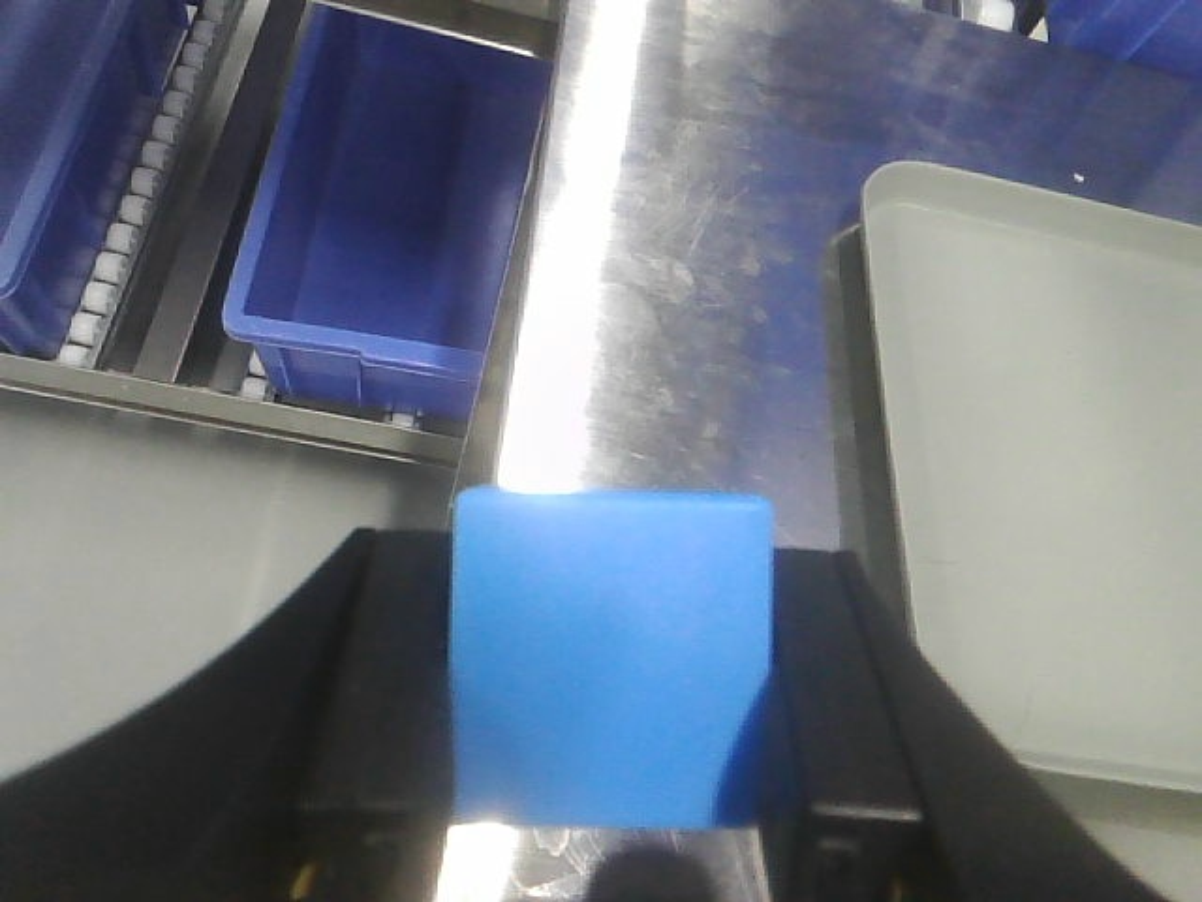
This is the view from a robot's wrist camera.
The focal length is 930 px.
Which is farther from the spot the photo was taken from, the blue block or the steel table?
The steel table
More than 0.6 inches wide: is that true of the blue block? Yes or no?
Yes
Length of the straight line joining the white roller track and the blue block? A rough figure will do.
39 inches
